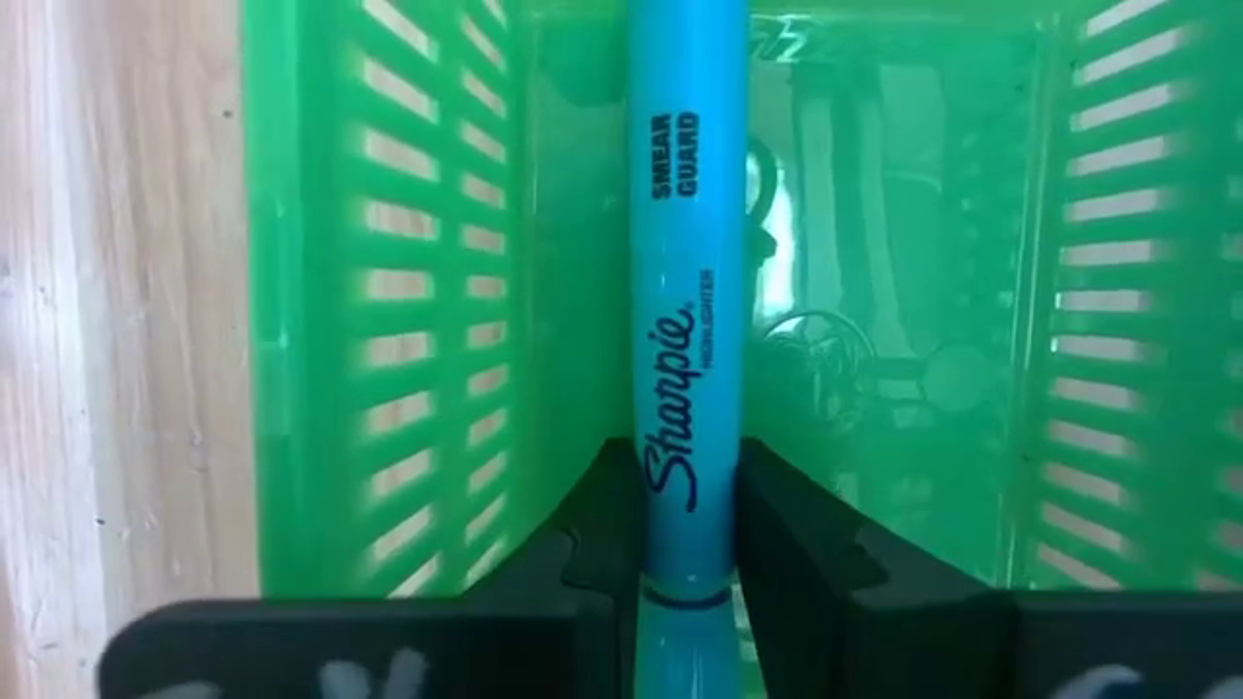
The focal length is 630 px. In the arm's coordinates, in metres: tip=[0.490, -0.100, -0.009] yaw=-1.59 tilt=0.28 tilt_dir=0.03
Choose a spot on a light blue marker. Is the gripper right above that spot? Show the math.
Light blue marker: at (692, 292)
Going straight down, the gripper lands at: (683, 458)
Error right in the image ≈ -0.001 m
Error up in the image ≈ 0.029 m
Image right, in the arm's axes = (cos(yaw), sin(yaw)) = (cos(-1.59), sin(-1.59)) = (-0.019, -1.000)
Image up, in the arm's axes = (-sin(yaw), cos(yaw)) = (1.000, -0.019)
Move = error right * image right + error up * image up = -0.001 * (-0.019, -1.000) + 0.029 * (1.000, -0.019) = (0.029, 0.000) m
Target = tip + move = (0.490, -0.100) + (0.029, 0.000) = (0.519, -0.100) m
Distance to move = sqrt(0.029^2 + 0.000^2) = 0.029 m
Lined up (within 0.02 m)? 0.029 >= 0.02, so no
